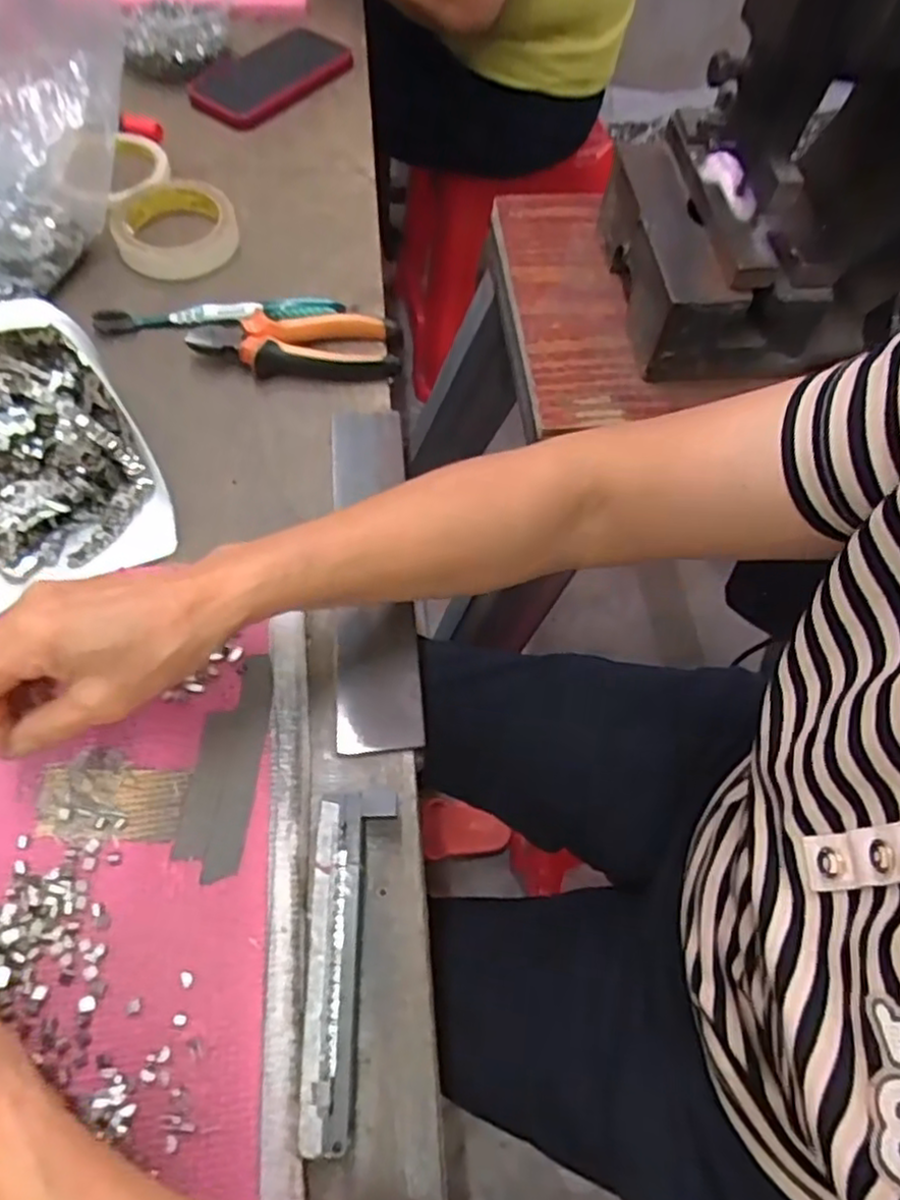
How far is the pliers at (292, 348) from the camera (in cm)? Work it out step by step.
Edges: (185, 344), (399, 344)
Real span parallel to the image plane ≈ 16.1 cm
Span in pixels = 399 − 185 = 214 px
Focal length ≈ 710 px
Depth = focal length × real span ÷ span in pixels = 710 × 16.1 ÷ 214 = 53.4 cm
